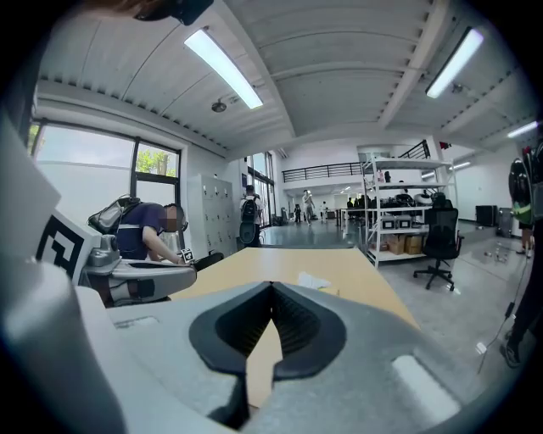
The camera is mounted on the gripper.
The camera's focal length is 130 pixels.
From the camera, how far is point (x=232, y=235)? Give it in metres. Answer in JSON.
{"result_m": 2.60}
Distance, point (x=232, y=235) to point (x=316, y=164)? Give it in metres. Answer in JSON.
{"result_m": 4.00}
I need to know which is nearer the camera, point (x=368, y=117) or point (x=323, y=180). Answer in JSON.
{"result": "point (x=368, y=117)"}
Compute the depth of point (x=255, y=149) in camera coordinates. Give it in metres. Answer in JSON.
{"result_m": 2.73}
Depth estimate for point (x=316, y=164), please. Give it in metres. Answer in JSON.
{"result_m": 4.57}
